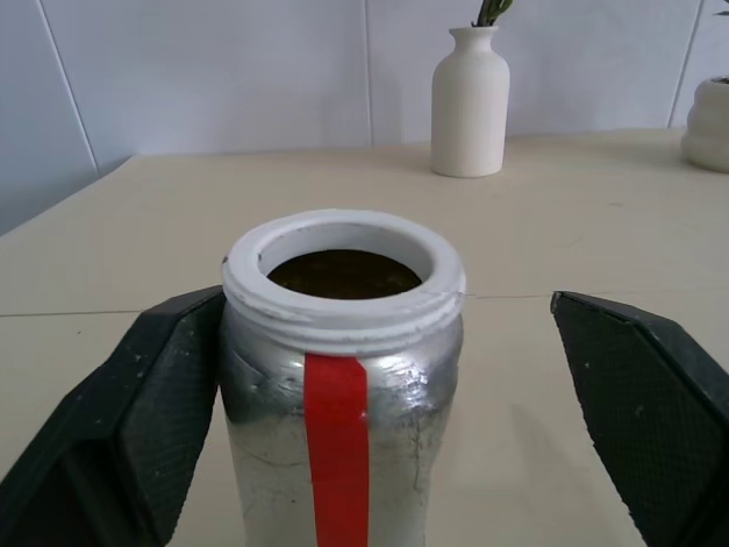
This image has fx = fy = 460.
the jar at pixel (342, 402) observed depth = 66 mm
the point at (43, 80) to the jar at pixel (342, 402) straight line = 779 mm
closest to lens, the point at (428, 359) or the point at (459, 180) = The point at (428, 359)
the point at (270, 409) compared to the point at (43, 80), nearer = The point at (270, 409)
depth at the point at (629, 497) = 73 mm
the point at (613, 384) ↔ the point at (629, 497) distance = 18 mm
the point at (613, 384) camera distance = 77 mm
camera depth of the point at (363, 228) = 93 mm
